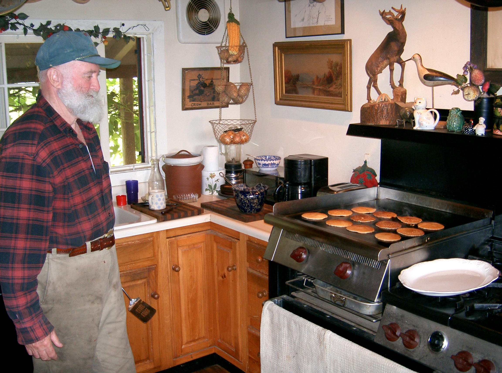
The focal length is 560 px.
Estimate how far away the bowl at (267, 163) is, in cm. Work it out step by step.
Opposite edges: (254, 159), (281, 158)
True size ≈ 15.1 cm
Size in the image = sqrt((281 - 254)^2 + (159 - 158)^2) = 27 px
Distance = focal length * true size / size in the image = 560 * 15.1 / 27 = 313.2 cm
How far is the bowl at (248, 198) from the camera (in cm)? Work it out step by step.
Opposite edges: (232, 188), (267, 188)
True size ≈ 18.3 cm
Size in the image = 267 - 232 = 35 px
Distance = focal length * true size / size in the image = 560 * 18.3 / 35 = 292.8 cm
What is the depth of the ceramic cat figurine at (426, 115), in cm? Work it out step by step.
Opposite edges: (424, 97), (424, 129)
True size ≈ 13.0 cm
Size in the image = 129 - 97 = 32 px
Distance = focal length * true size / size in the image = 560 * 13.0 / 32 = 227.5 cm
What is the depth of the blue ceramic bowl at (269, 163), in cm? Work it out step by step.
Opposite edges: (254, 159), (281, 159)
True size ≈ 15.1 cm
Size in the image = 281 - 254 = 27 px
Distance = focal length * true size / size in the image = 560 * 15.1 / 27 = 313.2 cm
